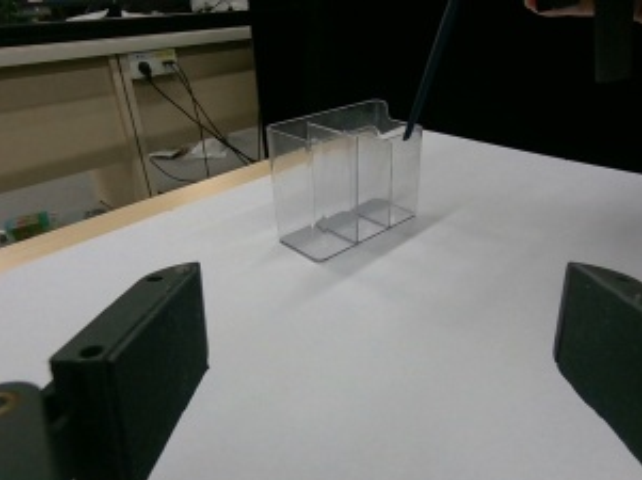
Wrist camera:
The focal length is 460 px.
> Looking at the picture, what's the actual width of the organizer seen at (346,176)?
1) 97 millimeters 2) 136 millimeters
2) 136 millimeters
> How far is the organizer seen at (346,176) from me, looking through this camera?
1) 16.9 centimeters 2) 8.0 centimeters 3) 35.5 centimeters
3) 35.5 centimeters
